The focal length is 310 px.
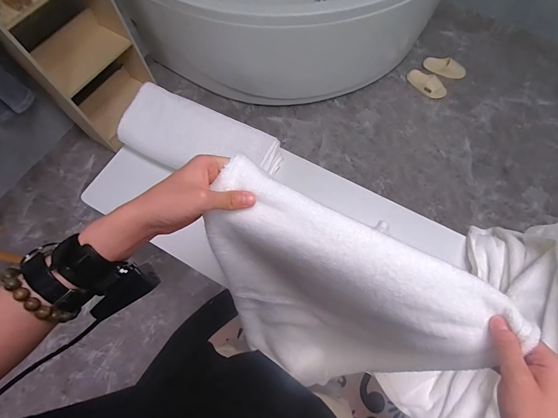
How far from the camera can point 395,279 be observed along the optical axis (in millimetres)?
336

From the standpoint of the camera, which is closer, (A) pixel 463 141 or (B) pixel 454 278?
(B) pixel 454 278

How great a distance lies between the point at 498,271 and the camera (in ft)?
2.255

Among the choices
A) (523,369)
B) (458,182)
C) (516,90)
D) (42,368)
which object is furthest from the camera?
(516,90)

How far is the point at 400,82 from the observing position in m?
1.892

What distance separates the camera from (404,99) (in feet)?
6.112

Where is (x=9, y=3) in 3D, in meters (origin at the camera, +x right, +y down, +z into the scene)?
(-0.864, -0.658, 0.981)

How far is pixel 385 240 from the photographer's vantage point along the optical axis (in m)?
0.330

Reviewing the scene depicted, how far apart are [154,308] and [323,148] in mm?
1201

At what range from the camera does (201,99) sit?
1876mm

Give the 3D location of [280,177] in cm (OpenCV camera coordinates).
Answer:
(0.5, -8.5, 82.2)

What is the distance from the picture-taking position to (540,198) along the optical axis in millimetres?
1654

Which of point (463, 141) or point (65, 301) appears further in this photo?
point (463, 141)

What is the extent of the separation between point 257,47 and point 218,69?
0.260m

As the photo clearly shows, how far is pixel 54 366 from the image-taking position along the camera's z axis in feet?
4.426

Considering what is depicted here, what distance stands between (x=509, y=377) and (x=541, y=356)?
39 millimetres

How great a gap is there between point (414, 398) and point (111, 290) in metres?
0.643

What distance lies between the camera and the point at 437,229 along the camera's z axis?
80.2cm

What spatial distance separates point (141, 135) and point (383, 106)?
4.968ft

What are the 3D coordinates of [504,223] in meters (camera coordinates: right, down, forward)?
(1.191, 0.078, 1.611)

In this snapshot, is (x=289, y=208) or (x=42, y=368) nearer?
(x=289, y=208)

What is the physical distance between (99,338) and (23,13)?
51.90 inches

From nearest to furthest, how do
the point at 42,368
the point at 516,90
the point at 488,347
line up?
the point at 488,347 → the point at 42,368 → the point at 516,90
